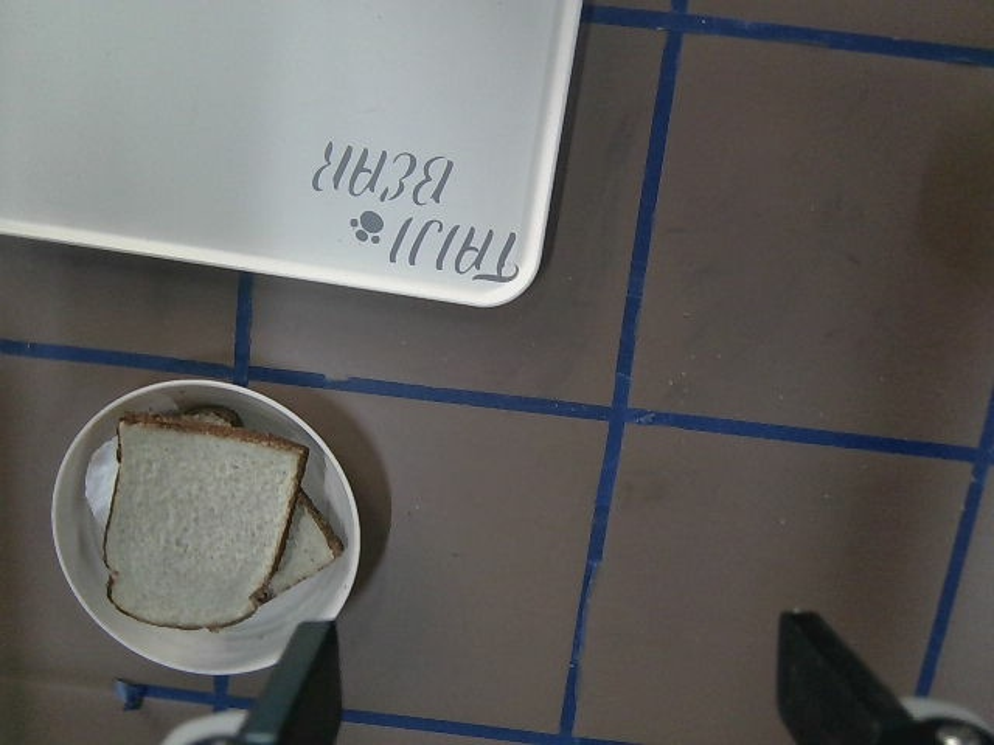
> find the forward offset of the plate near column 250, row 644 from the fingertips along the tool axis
The plate near column 250, row 644: 12.5 in.
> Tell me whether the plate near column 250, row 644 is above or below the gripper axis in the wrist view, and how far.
The plate near column 250, row 644 is 6.2 in down.
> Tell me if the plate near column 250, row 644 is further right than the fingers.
no
